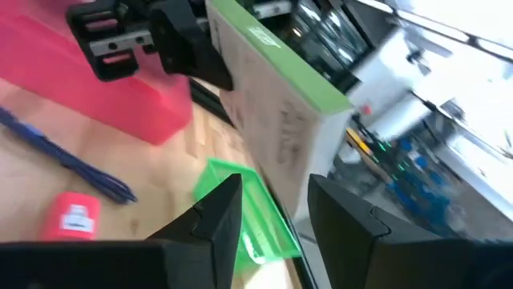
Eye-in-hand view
<question>What is the up/down distance the TCP must travel in the tool frame to align with the green basket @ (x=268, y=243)?
a) down: 8.8 inches
b) up: 8.8 inches</question>
<answer>a) down: 8.8 inches</answer>
<question>Tell me the along-axis distance from the gripper's tips to the green basket.
a) 8.5 inches
b) 12.9 inches</question>
<answer>a) 8.5 inches</answer>
